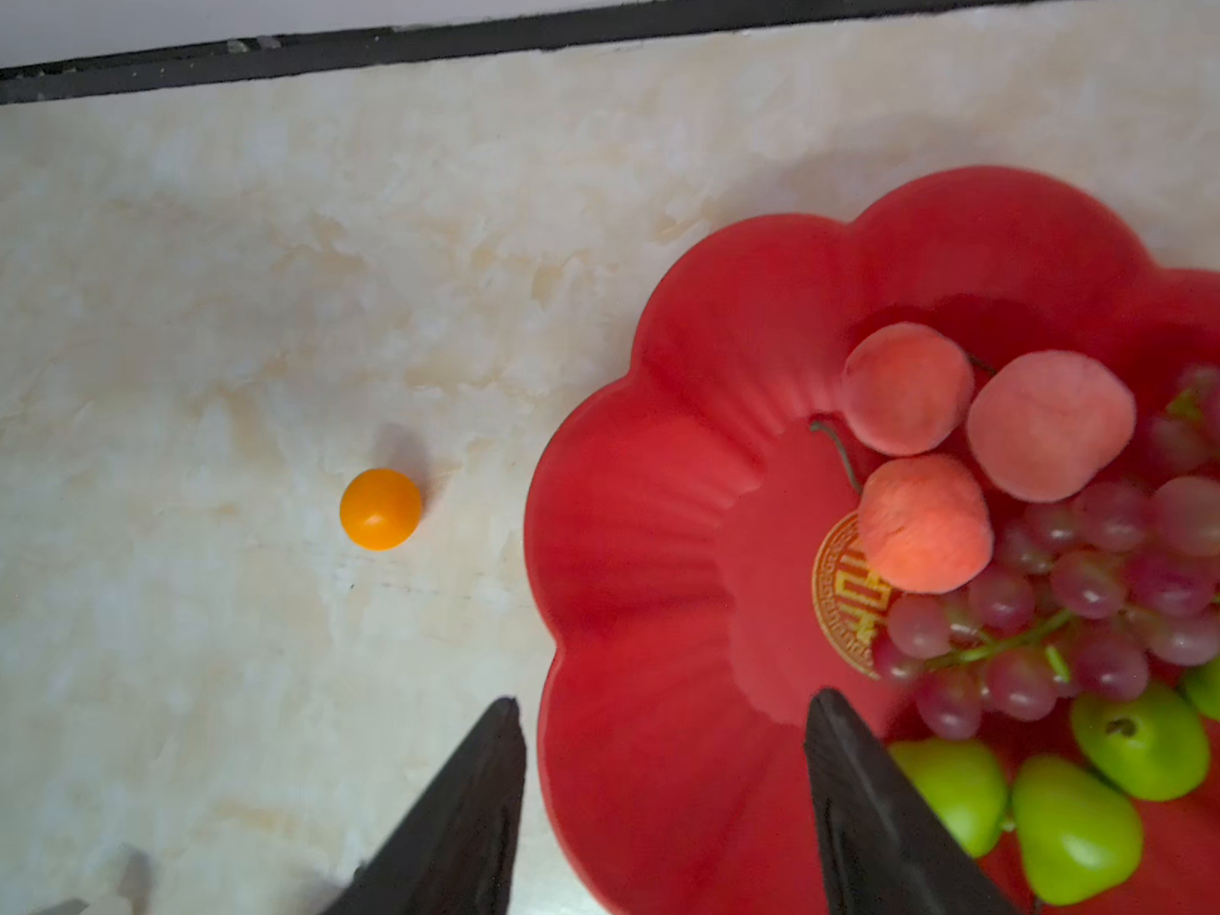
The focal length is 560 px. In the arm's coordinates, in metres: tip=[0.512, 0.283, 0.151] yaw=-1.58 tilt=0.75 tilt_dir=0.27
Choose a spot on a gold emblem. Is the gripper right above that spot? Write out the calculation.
Gold emblem: at (850, 589)
Where the gripper would land: (743, 629)
Gap right in the picture ≈ 0.041 m
Gap up in the picture ≈ 0.013 m
Picture right, in the arm's axes = (cos(yaw), sin(yaw)) = (cos(-1.58), sin(-1.58)) = (-0.009, -1.000)
Picture up, in the arm's axes = (-sin(yaw), cos(yaw)) = (1.000, -0.009)
Move = gap right × picture right + gap up × picture up = 0.041 × (-0.009, -1.000) + 0.013 × (1.000, -0.009) = (0.013, -0.041) m
Goal = tip + move = (0.512, 0.283) + (0.013, -0.041) = (0.525, 0.242) m
Length of the move = √(0.013² + (-0.041)²) = 0.043 m
Lined up (within 0.02 m)? 0.043 ≥ 0.02, so no
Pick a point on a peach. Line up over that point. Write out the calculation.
Peach: at (906, 371)
Where the gripper would land: (743, 629)
Gap right in the picture ≈ 0.061 m
Gap up in the picture ≈ 0.081 m
Picture right, in the arm's axes = (cos(yaw), sin(yaw)) = (cos(-1.58), sin(-1.58)) = (-0.009, -1.000)
Picture up, in the arm's axes = (-sin(yaw), cos(yaw)) = (1.000, -0.009)
Move = gap right × picture right + gap up × picture up = 0.061 × (-0.009, -1.000) + 0.081 × (1.000, -0.009) = (0.080, -0.062) m
Goal = tip + move = (0.512, 0.283) + (0.080, -0.062) = (0.592, 0.221) m
Length of the move = √(0.080² + (-0.062)²) = 0.101 m
Already lined up (within 0.02 m)? 0.101 ≥ 0.02, so no
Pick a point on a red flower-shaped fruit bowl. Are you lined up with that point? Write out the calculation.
Red flower-shaped fruit bowl: at (689, 502)
Where the gripper would land: (743, 629)
Gap right in the picture ≈ -0.018 m
Gap up in the picture ≈ 0.045 m
Picture right, in the arm's axes = (cos(yaw), sin(yaw)) = (cos(-1.58), sin(-1.58)) = (-0.009, -1.000)
Picture up, in the arm's axes = (-sin(yaw), cos(yaw)) = (1.000, -0.009)
Move = gap right × picture right + gap up × picture up = -0.018 × (-0.009, -1.000) + 0.045 × (1.000, -0.009) = (0.045, 0.018) m
Goal = tip + move = (0.512, 0.283) + (0.045, 0.018) = (0.557, 0.301) m
Length of the move = √(0.045² + 0.018²) = 0.048 m
Lined up (within 0.02 m)? 0.048 ≥ 0.02, so no
